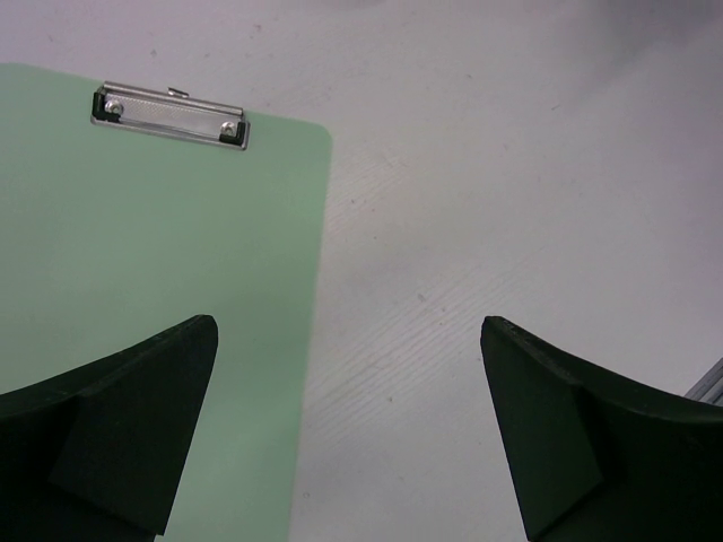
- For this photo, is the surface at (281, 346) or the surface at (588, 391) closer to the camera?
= surface at (588, 391)
